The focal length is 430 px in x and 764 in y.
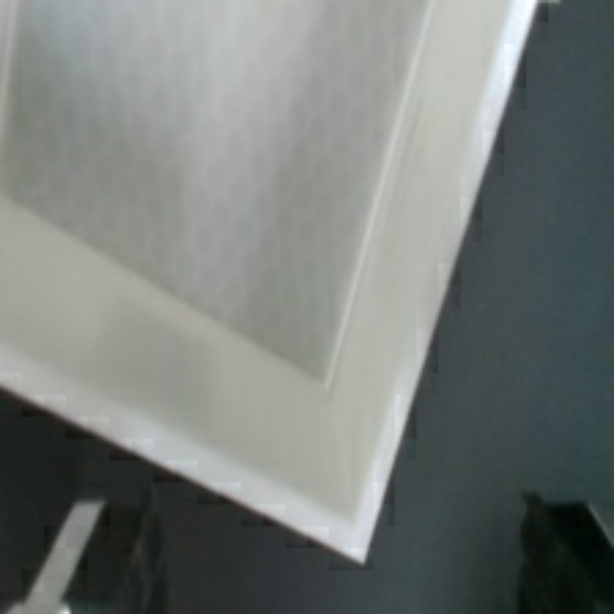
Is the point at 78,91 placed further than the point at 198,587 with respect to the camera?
No

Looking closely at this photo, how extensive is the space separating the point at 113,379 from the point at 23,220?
4.5 cm

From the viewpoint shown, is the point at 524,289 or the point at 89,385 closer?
the point at 89,385

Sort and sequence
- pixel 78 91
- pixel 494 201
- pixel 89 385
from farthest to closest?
1. pixel 494 201
2. pixel 78 91
3. pixel 89 385

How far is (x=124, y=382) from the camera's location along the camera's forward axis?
9.4 centimetres

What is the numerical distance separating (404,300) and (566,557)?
0.041 m

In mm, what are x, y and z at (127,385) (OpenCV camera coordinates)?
(-40, 10, 94)

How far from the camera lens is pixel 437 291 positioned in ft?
0.295

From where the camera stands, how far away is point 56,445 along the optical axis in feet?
0.431

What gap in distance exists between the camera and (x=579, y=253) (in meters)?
0.142

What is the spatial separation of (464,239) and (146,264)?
96 millimetres

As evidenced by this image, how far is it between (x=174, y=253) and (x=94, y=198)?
0.072ft

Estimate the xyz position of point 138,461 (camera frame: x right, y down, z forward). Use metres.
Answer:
(-0.054, 0.028, 0.136)

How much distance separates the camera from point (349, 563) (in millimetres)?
156

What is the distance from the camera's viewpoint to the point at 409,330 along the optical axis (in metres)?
0.092

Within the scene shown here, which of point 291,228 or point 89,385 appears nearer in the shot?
point 89,385

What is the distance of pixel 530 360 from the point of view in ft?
0.486

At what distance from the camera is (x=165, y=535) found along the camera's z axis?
0.144m

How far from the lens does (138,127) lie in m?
0.116

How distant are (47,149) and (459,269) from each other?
4.72 inches

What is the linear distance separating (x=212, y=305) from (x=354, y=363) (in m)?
0.043

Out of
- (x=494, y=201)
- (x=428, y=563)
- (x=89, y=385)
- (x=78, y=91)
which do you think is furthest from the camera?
(x=428, y=563)

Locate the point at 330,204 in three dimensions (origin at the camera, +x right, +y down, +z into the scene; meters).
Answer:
(0.006, -0.016, 0.126)
